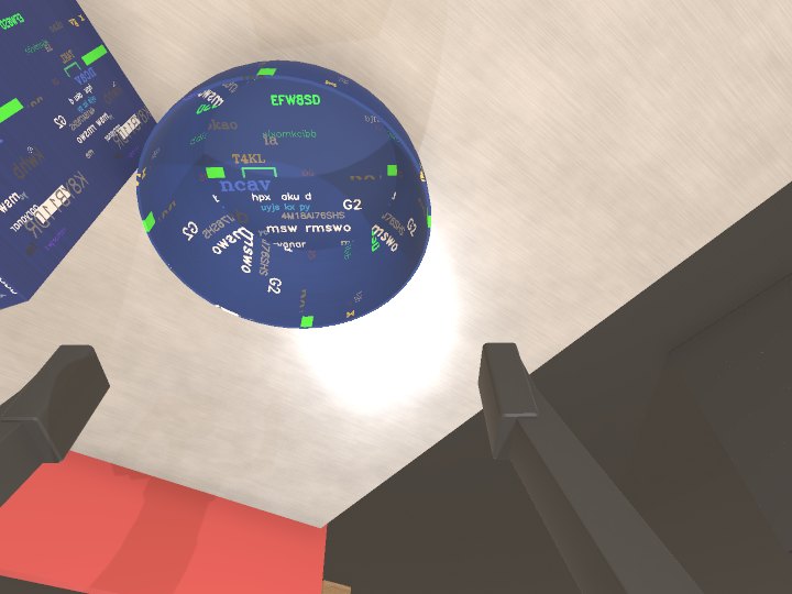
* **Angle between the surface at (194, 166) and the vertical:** 29 degrees
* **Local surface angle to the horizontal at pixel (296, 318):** 89 degrees
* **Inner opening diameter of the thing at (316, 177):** 20.7 cm
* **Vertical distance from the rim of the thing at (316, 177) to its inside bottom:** 8.5 cm
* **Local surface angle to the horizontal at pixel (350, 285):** 78 degrees
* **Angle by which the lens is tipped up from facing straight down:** 40 degrees
